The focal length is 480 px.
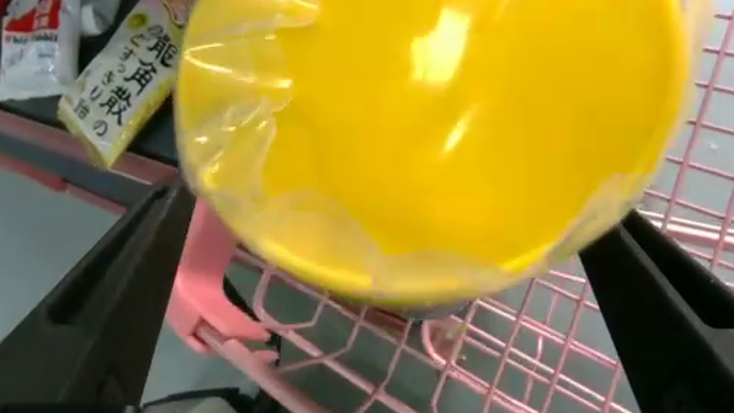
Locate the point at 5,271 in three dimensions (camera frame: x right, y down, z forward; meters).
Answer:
(-0.895, 0.160, 1.122)

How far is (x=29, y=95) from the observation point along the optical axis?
1.772ft

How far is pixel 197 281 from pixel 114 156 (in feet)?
1.168

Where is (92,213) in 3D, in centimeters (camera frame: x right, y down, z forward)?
(-64.3, 1.6, 107.5)

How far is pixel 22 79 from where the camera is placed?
1.769ft

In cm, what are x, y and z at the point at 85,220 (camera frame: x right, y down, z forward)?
(-66.2, 3.3, 107.8)

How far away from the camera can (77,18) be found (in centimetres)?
52.3

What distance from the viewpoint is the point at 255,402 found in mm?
712

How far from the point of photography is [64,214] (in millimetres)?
1098

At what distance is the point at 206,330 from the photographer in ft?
0.557

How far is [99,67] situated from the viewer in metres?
0.492

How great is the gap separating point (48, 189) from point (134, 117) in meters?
0.875

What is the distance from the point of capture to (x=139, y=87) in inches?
18.39

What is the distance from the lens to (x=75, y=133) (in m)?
0.489
